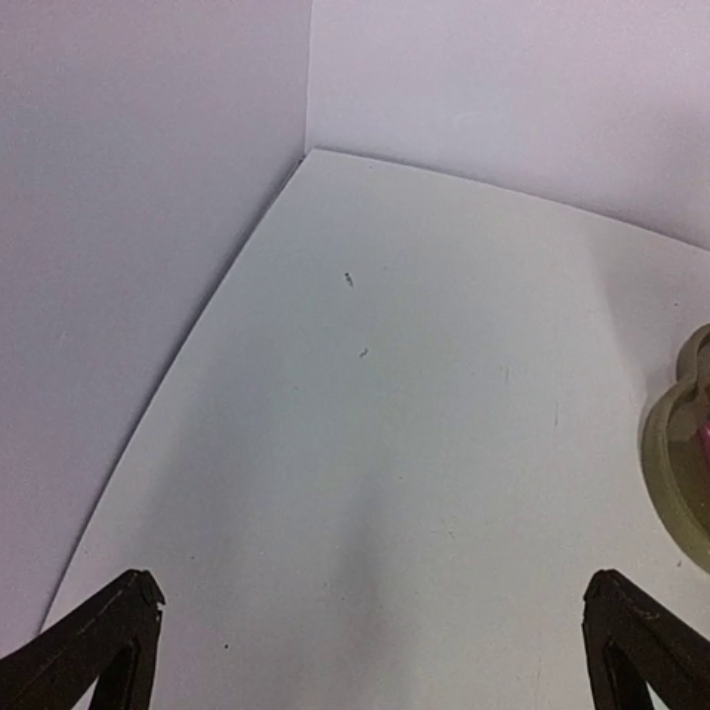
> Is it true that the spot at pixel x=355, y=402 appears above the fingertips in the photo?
Yes.
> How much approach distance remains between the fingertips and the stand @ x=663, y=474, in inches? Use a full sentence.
The remaining forward travel before the fingers are even with the stand @ x=663, y=474 is 6.0 inches.
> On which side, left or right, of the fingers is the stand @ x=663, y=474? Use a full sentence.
In the photo, the stand @ x=663, y=474 is found to the right of the gripper.
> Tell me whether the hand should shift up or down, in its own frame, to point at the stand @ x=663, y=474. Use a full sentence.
To aim directly at the stand @ x=663, y=474, the end effector must shift, in its own frame, down.
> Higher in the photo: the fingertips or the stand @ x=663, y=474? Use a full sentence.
In the photo, the stand @ x=663, y=474 appears higher than the fingertips.
